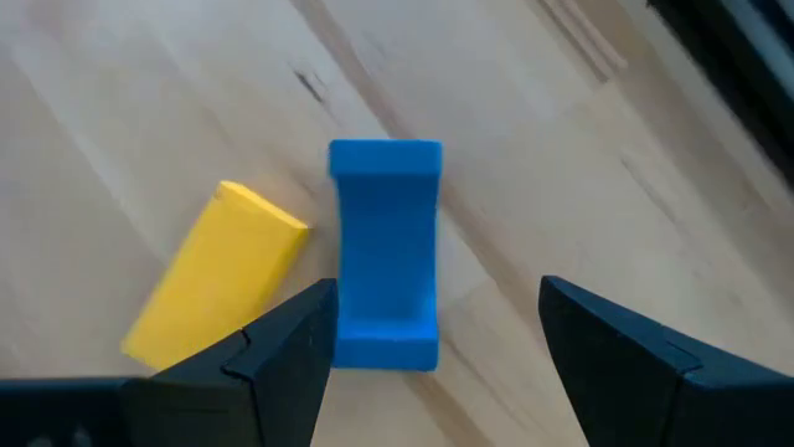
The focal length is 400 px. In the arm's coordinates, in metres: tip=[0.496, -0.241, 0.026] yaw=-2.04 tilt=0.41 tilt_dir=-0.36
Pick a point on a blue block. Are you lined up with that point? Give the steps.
Blue block: pixel (386, 253)
Where the gripper would land: (442, 288)
Error right in the image ≈ -0.017 m
Error up in the image ≈ 0.011 m
Image right, in the arm's axes = (cos(yaw), sin(yaw)) = (cos(-2.04), sin(-2.04)) = (-0.452, -0.892)
Image up, in the arm's axes = (-sin(yaw), cos(yaw)) = (0.892, -0.452)
Move = error right · image right + error up · image up = -0.017 · (-0.452, -0.892) + 0.011 · (0.892, -0.452) = (0.017, 0.010) m
Goal = tip + move = (0.496, -0.241) + (0.017, 0.010) = (0.513, -0.231) m
Length of the move = √(0.017² + 0.010²) = 0.01972 m
Lined up (within 0.02 m)? 0.01972 < 0.02, so yes
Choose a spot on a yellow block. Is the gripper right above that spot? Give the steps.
Yellow block: pixel (218, 273)
Where the gripper would land: (442, 288)
Error right in the image ≈ -0.067 m
Error up in the image ≈ 0.004 m
Image right, in the arm's axes = (cos(yaw), sin(yaw)) = (cos(-2.04), sin(-2.04)) = (-0.452, -0.892)
Image up, in the arm's axes = (-sin(yaw), cos(yaw)) = (0.892, -0.452)
Move = error right · image right + error up · image up = -0.067 · (-0.452, -0.892) + 0.004 · (0.892, -0.452) = (0.034, 0.058) m
Goal = tip + move = (0.496, -0.241) + (0.034, 0.058) = (0.530, -0.183) m
Length of the move = √(0.034² + 0.058²) = 0.067 m
Lined up (within 0.02 m)? 0.067 ≥ 0.02, so no
